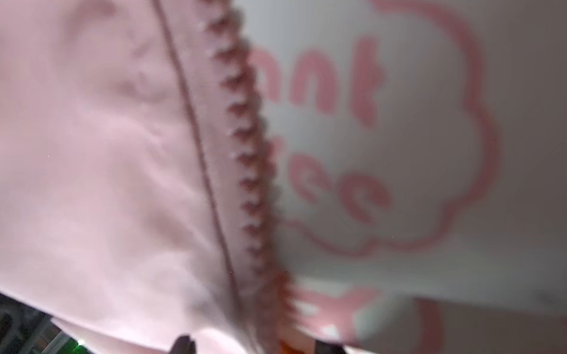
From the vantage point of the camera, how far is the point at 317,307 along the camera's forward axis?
89 millimetres

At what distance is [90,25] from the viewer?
5.0cm

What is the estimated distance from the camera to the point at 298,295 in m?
0.089

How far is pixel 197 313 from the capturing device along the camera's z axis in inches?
3.78

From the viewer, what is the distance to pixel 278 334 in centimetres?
9.7

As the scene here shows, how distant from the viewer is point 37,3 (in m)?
0.048

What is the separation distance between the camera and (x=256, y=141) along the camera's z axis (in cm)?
6.7

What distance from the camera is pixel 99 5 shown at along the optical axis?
1.90 inches
